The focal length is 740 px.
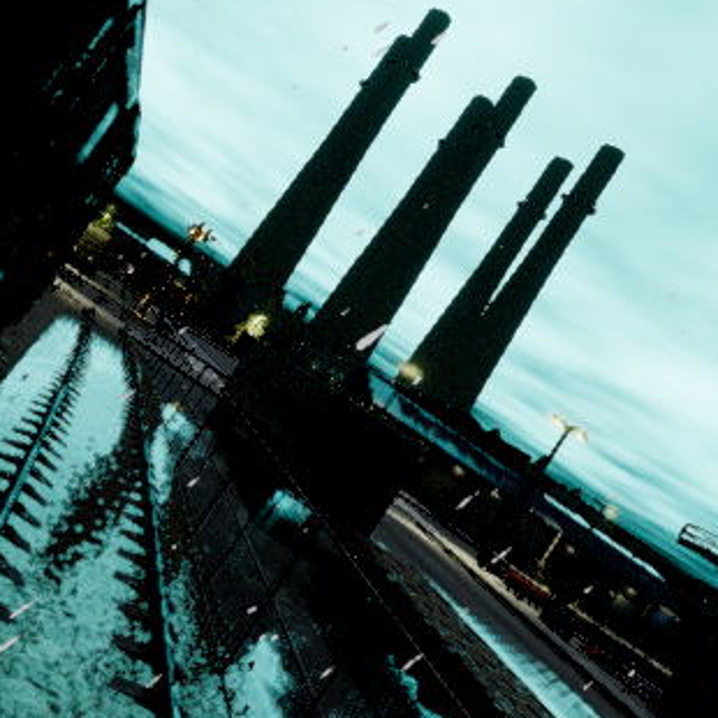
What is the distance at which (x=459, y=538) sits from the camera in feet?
223

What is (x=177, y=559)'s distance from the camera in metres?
10.9

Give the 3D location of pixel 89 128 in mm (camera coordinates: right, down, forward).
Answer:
(-2729, -2342, 6997)

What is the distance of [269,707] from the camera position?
9054 millimetres

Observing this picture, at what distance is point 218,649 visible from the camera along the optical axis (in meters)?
9.27

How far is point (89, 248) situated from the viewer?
62334mm

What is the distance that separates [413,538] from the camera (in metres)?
40.7

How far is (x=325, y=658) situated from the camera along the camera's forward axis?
13.1 metres

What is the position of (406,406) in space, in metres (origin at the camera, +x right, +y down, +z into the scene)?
(4.34, 4.59, 79.26)

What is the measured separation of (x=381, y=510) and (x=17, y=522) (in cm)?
1254

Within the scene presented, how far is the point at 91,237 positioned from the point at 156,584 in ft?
193

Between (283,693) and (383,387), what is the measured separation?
6885 centimetres

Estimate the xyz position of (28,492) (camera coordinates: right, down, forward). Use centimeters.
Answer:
(-421, 171, 907)

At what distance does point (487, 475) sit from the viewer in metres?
79.6

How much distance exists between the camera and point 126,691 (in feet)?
22.0

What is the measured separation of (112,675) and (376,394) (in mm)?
69117
